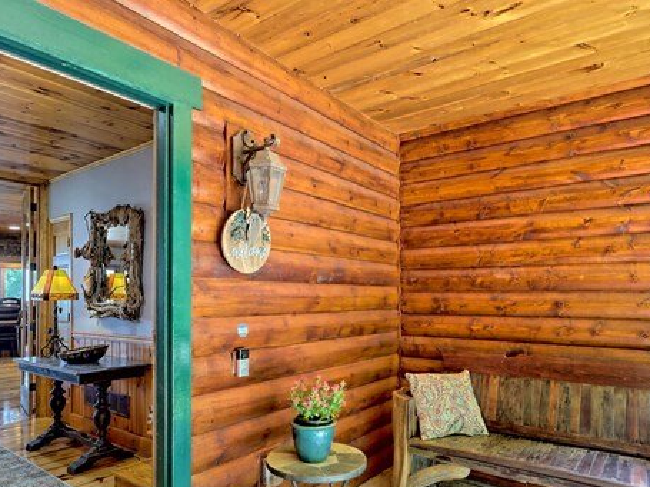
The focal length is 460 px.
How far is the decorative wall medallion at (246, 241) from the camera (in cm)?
235.7
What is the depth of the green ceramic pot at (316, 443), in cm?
218.8
